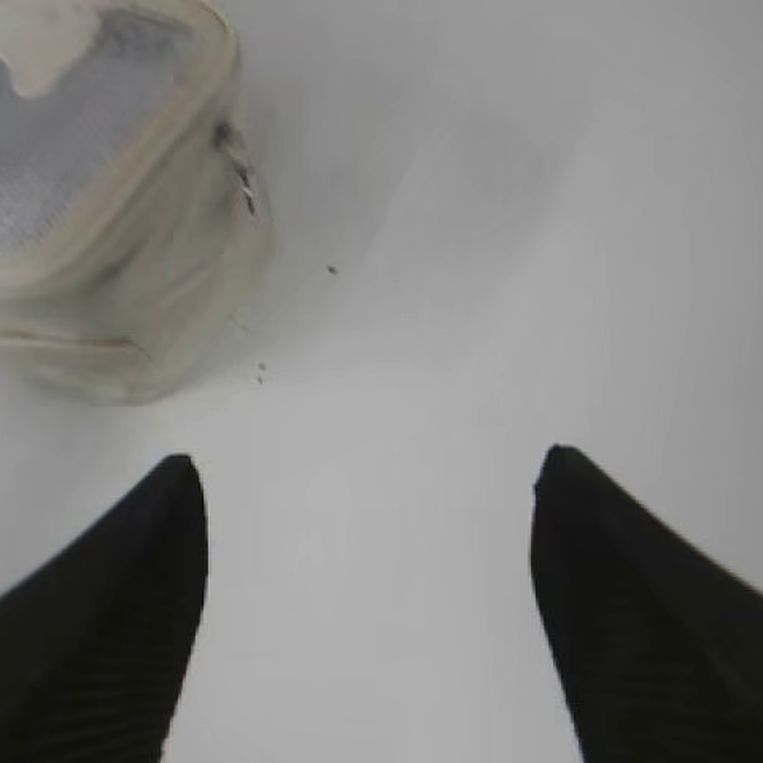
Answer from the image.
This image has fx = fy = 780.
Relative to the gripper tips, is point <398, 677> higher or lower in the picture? lower
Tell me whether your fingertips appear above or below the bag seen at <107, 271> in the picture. below
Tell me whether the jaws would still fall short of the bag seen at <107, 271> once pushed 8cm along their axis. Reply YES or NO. YES
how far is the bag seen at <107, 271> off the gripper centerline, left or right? 9.0cm left
